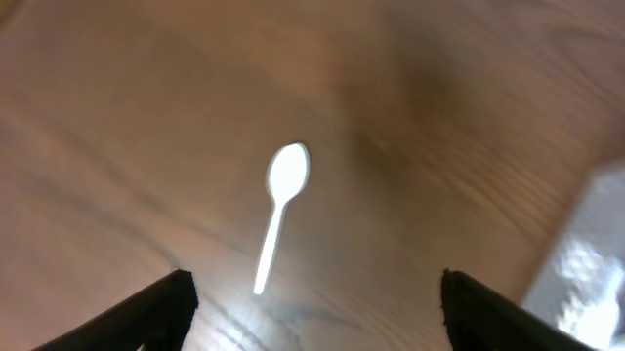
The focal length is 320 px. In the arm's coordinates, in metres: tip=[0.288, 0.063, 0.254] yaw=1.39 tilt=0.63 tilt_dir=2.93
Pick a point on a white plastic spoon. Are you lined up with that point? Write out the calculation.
White plastic spoon: pixel (287, 172)
Going straight down, the gripper lands at: (309, 246)
Gap right in the picture ≈ -0.025 m
Gap up in the picture ≈ 0.083 m
Picture right, in the arm's axes = (cos(yaw), sin(yaw)) = (cos(1.39), sin(1.39)) = (0.180, 0.984)
Picture up, in the arm's axes = (-sin(yaw), cos(yaw)) = (-0.984, 0.180)
Move = gap right · picture right + gap up · picture up = -0.025 · (0.180, 0.984) + 0.083 · (-0.984, 0.180) = (-0.086, -0.010) m
Goal = tip + move = (0.288, 0.063) + (-0.086, -0.010) = (0.202, 0.053) m
Length of the move = √((-0.086)² + (-0.010)²) = 0.087 m
Lined up (within 0.02 m)? 0.087 ≥ 0.02, so no
